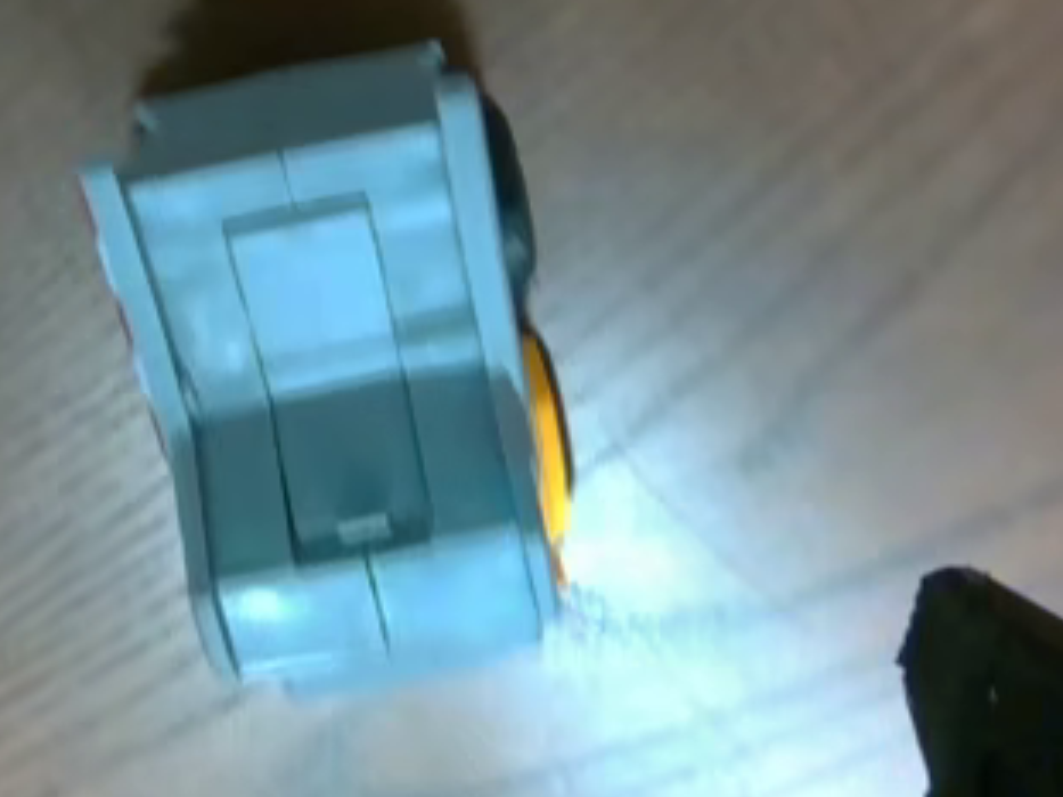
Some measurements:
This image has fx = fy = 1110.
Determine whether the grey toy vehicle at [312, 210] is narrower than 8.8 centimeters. yes
